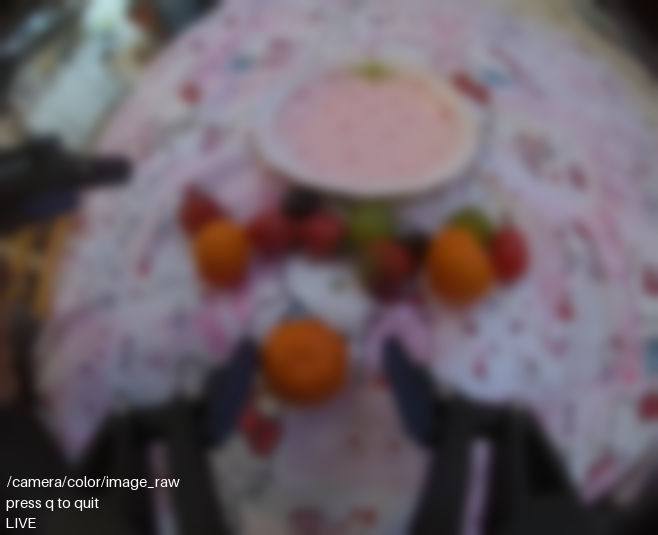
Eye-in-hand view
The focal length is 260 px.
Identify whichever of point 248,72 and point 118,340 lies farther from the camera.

Point 248,72

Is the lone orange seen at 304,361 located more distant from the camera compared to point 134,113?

No

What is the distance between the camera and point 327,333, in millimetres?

119 mm

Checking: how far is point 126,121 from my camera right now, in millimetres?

247 mm

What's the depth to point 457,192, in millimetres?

175 mm

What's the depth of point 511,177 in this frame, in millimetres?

165 mm

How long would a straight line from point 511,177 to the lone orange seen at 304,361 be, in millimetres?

206 mm

